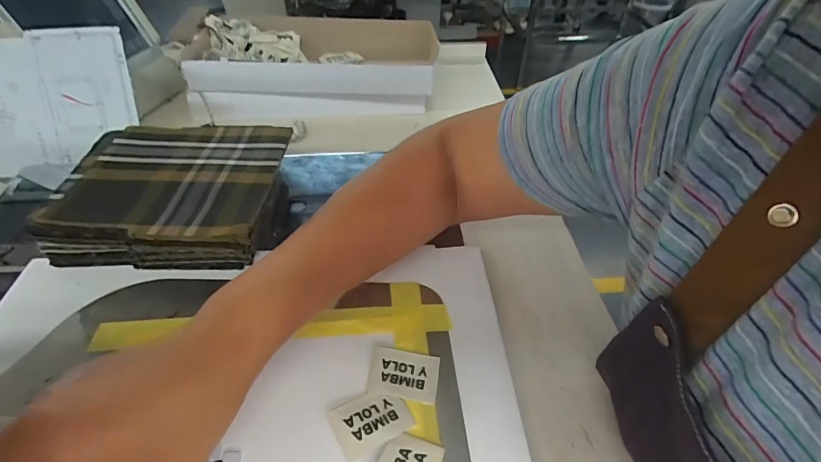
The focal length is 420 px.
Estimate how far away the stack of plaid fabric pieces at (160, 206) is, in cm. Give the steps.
Endpoints: (27, 221), (271, 221)
Actual size ~ 22.5 cm
Size in pixels = 271 - 27 = 244 px
Distance = focal length * actual size / size in pixels = 420 * 22.5 / 244 = 38.7 cm
